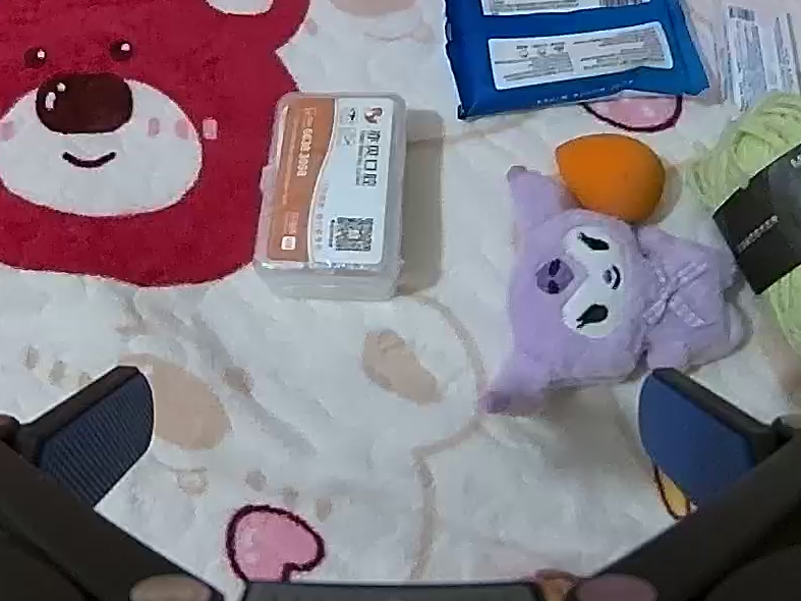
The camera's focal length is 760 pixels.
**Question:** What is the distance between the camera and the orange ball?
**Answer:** 0.328 meters

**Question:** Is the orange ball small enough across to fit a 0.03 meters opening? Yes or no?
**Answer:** no

